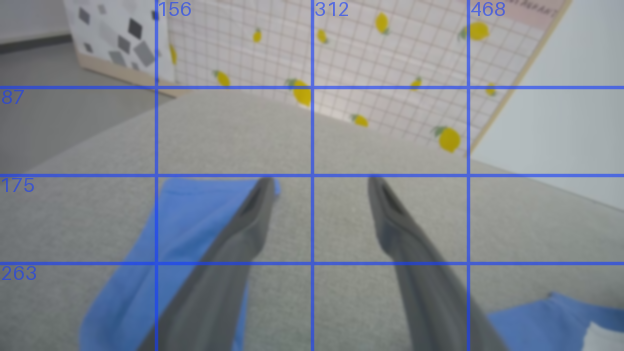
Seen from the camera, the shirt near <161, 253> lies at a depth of 0.16 metres.
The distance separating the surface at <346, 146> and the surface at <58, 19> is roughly 1.86 metres.
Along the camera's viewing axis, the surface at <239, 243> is 0.08 metres out.
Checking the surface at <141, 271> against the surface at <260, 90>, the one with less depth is the surface at <141, 271>.
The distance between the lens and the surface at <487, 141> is 0.99 metres.
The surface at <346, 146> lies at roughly 0.34 metres from the camera.
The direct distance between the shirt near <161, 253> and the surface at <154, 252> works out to 0.01 metres.
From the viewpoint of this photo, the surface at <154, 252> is 0.17 metres away.
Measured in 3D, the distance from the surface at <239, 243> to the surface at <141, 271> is 0.13 metres.
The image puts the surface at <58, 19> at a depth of 1.22 metres.
